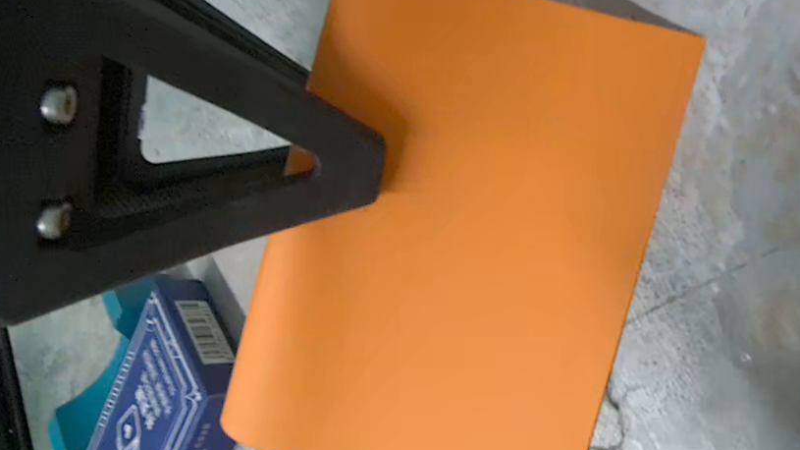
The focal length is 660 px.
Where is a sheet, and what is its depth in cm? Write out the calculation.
Pixel: (470, 257)
Edge pixels: (344, 213), (633, 296)
Apparent span = √((633 − 344)² + (296 − 213)²) = 301 px
Actual span ≈ 7.2 cm
Depth = focal length × actual span ÷ apparent span = 660 × 7.2 ÷ 301 = 15.8 cm
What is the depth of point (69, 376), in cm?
33.0
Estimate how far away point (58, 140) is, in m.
0.130
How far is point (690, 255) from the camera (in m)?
0.130
